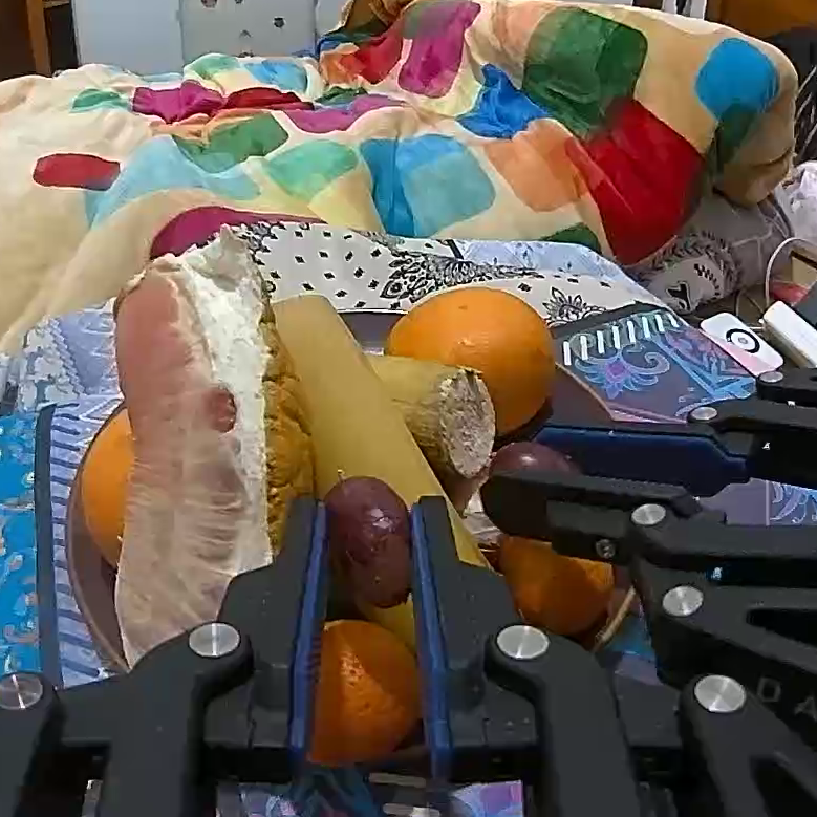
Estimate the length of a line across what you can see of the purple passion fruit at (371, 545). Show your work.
Actual size ≈ 2.6 cm
Opposite edges: (362, 477), (381, 608)
Size in pixels = √((381 - 362)² + (608 - 477)²) = 132 px
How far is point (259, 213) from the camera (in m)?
0.450
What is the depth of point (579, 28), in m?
0.640
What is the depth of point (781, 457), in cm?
13.6
